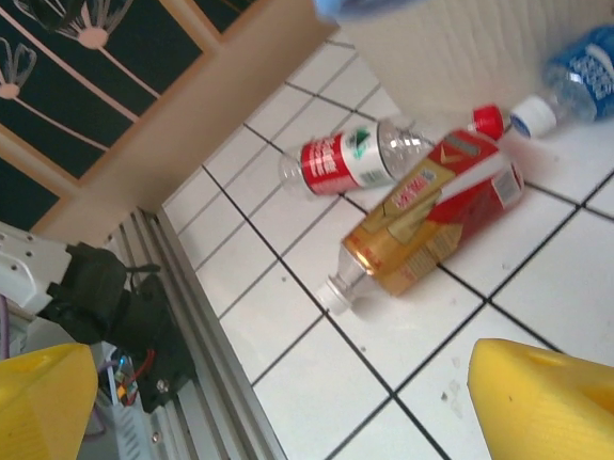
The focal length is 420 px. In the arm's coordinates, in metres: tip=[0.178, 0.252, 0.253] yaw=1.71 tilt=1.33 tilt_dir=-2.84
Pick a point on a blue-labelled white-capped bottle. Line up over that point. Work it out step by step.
Blue-labelled white-capped bottle: pixel (571, 84)
Spot straight below the gripper: below the picture
Offset right in the picture ≈ 0.154 m
Offset up in the picture ≈ 0.254 m
Picture right, in the arm's axes = (cos(yaw), sin(yaw)) = (cos(1.71), sin(1.71)) = (-0.139, 0.990)
Picture up, in the arm's axes = (-sin(yaw), cos(yaw)) = (-0.990, -0.139)
Move = offset right * picture right + offset up * picture up = 0.154 * (-0.139, 0.990) + 0.254 * (-0.990, -0.139) = (-0.273, 0.117) m
New position = tip + move = (0.178, 0.252) + (-0.273, 0.117) = (-0.095, 0.369) m
Distance to move = sqrt((-0.273)^2 + 0.117^2) = 0.297 m
Lined up to begin with (within 0.02 m)? 0.297 >= 0.02, so no
